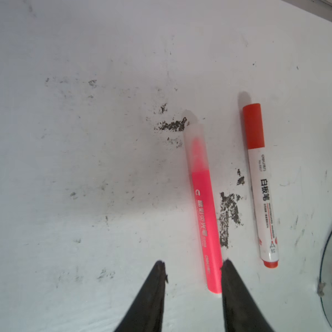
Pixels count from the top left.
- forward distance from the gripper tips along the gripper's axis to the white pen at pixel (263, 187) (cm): 8.5
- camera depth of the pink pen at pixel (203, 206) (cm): 15.3
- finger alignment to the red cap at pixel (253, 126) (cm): 5.7 to the right, 3.9 up
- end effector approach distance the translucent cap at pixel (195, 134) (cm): 9.2
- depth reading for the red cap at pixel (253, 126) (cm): 17.1
